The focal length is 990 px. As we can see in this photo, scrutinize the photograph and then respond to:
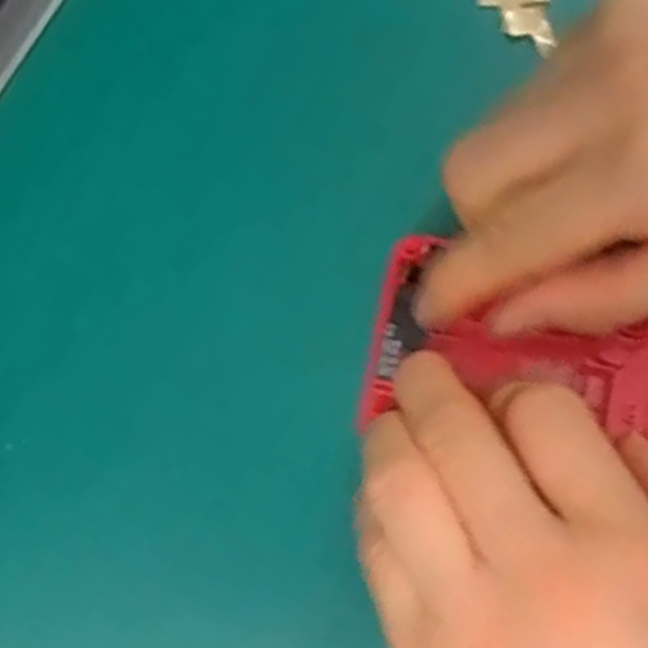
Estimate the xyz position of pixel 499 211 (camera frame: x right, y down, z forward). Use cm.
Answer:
(4.4, -2.8, 24.5)

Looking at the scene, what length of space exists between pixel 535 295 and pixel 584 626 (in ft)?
0.27

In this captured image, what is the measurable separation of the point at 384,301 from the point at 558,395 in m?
0.07

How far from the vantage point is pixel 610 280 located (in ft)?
0.81

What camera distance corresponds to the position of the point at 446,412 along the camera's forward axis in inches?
9.06

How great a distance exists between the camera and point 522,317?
0.25 meters

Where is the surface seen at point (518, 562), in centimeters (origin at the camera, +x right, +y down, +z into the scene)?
(4.1, 5.0, 21.0)

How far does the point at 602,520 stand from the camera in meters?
0.21

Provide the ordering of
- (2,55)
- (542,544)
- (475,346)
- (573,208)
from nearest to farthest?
(542,544) < (573,208) < (475,346) < (2,55)

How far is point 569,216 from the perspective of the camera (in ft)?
0.77

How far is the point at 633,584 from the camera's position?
20.4 cm

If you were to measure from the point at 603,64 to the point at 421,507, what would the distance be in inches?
4.42

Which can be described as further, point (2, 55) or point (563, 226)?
point (2, 55)

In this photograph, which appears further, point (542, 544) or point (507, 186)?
point (507, 186)

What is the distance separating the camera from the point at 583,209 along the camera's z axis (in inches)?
9.14

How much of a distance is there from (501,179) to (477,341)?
0.05 metres

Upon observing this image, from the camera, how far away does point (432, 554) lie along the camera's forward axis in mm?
216

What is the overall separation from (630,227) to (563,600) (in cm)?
8.7

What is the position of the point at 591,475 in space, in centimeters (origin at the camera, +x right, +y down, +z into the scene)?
(5.8, 3.3, 21.6)

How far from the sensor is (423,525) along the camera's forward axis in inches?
8.57

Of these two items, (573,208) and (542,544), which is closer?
(542,544)

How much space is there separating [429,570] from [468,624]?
13 mm

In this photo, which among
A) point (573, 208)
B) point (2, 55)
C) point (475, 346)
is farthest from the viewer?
point (2, 55)
